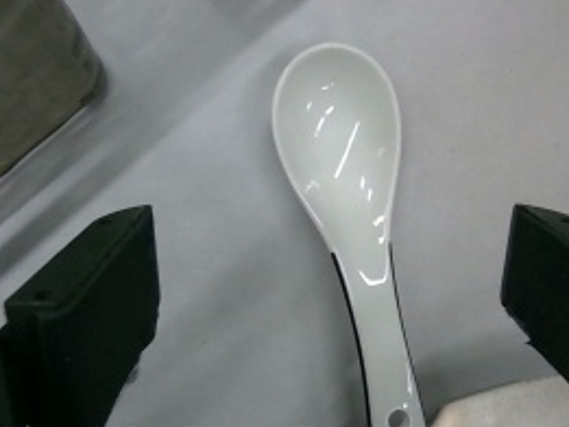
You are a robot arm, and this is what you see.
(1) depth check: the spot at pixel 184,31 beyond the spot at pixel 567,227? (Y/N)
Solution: Y
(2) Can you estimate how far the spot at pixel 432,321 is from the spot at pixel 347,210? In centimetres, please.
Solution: It comes to 4.7 cm.
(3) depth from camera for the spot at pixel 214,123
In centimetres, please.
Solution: Depth: 16.3 cm.
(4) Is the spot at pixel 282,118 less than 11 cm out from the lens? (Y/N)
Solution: N
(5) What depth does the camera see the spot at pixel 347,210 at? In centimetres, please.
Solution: Roughly 15.9 cm.
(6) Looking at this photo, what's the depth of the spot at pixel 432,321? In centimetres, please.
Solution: Close to 16.0 cm.
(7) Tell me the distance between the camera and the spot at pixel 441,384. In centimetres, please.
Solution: 15.7 cm or so.
